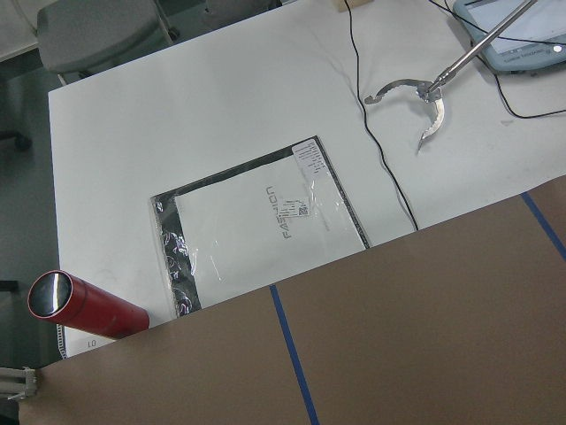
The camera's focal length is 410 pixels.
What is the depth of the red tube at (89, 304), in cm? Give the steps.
True size ≈ 6.1 cm
Opposite edges: (83, 329), (94, 286)
Apparent size = sqrt((94 - 83)^2 + (329 - 286)^2) = 44 px
Distance from the camera = focal length * true size / apparent size = 410 * 6.1 / 44 = 56.8 cm
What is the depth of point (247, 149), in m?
0.849
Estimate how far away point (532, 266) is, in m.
0.567
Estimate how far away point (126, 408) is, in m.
0.570
